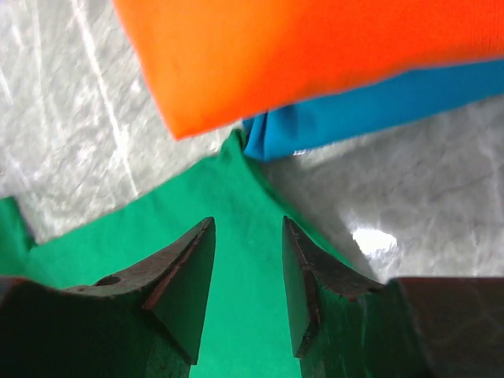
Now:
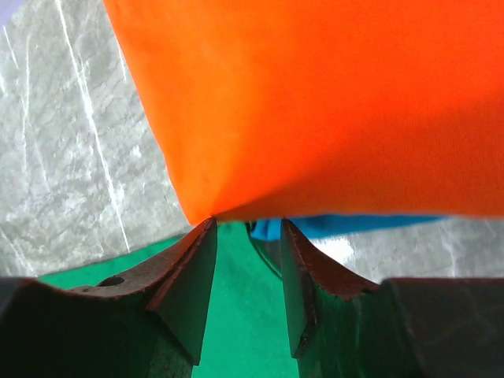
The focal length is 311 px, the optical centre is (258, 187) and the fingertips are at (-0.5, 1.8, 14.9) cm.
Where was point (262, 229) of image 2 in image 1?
[256, 142]
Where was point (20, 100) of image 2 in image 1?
[34, 50]
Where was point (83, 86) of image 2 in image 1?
[83, 22]
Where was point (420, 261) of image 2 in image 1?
[451, 174]
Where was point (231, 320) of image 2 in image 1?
[237, 265]
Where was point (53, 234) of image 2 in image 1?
[72, 188]
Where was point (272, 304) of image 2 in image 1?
[278, 243]
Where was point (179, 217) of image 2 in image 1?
[180, 154]
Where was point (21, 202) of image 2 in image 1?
[44, 159]
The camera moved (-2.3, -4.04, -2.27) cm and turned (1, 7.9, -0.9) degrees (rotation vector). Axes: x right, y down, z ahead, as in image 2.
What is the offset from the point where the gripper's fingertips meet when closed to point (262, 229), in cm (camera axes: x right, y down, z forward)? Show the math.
Match in image 1: (256, 142)
Lens distortion: small
With the camera's turn undone = (256, 142) rotated by (-1, -7.9, 0.9) degrees = (214, 147)
Disparity in y = 147 - 229 = -82 px
Pixels from centre = 147 - 187 = -40 px
Depth = (focal length × move down - pixels from centre × move ahead) / disparity = (311 × (-4.04) - (-40) × (-2.27)) / (-82) = (-1256.44 - 90.8) / (-82) = -1347.24 / (-82) = 16.4 cm
Right of the camera = (x - centre x) × depth / focal length = (262 - 258) × 16.4 / 311 = 0.2 cm
Down from the camera = (y - centre y) × depth / focal length = (229 - 187) × 16.4 / 311 = 2.2 cm
Offset = (right, down, depth) - fingertips = (0.2, 2.2, 16.4) - (-0.5, 1.8, 14.9) = (0.7, 0.4, 1.5) cm
Would closing now pinch that exact spot? maybe
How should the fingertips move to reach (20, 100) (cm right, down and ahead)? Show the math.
Match in image 1: (34, 50)
Lens distortion: small
With the camera's turn undone = (34, 50) rotated by (-1, -7.9, 0.9) degrees = (-34, 36)
Disparity in y = 36 - 100 = -64 px
Pixels from centre = 36 - 187 = -151 px
Depth = (focal length × move down - pixels from centre × move ahead) / disparity = (311 × (-4.04) - (-151) × (-2.27)) / (-64) = (-1256.44 - 342.77) / (-64) = -1599.21 / (-64) = 25.0 cm
Right of the camera ≈ -19.4 cm
Down from the camera ≈ -7.1 cm
Offset = (right, down, depth) - fingertips = (-19.4, -7.1, 25.0) - (-0.5, 1.8, 14.9) = (-18.9, -8.9, 10.1) cm
Would closing now pinch that exact spot? no
